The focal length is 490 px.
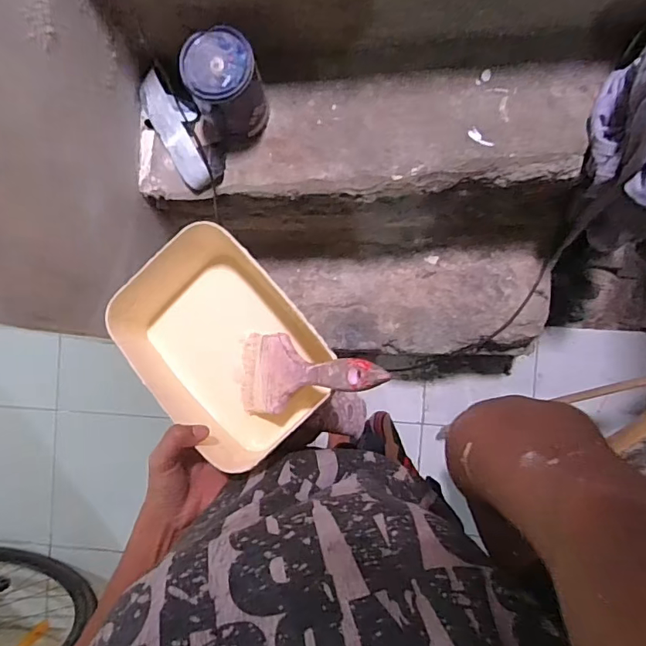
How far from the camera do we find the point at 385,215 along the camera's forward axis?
107.5cm

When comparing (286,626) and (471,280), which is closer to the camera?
(286,626)

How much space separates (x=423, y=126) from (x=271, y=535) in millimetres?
778

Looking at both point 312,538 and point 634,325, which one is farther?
point 634,325

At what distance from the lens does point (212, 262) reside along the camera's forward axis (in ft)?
1.555

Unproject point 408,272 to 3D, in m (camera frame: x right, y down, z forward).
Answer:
(0.195, -0.112, 1.156)

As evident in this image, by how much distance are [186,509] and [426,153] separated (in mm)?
691

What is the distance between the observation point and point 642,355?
1.347 metres

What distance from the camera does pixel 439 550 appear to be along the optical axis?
237 mm

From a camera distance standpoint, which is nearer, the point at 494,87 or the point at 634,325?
the point at 494,87

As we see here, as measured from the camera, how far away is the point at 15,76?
56.8cm

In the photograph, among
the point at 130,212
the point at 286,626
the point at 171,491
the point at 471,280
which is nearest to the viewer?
the point at 286,626

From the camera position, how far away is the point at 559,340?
148.9 centimetres

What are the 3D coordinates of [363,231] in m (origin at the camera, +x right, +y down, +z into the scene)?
(0.088, -0.199, 1.119)

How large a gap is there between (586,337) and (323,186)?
38.76 inches

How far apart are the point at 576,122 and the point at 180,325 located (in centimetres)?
94.8

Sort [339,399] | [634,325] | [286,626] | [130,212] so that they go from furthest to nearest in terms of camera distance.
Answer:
[634,325] > [130,212] > [339,399] > [286,626]

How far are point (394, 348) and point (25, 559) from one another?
1.291 meters

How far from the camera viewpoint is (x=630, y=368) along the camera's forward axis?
54.16 inches

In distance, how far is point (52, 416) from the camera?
4.659ft

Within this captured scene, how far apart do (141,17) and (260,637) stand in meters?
0.895

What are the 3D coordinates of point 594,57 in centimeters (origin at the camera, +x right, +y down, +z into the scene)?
(42.9, -41.6, 84.2)

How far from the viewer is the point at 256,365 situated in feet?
1.509
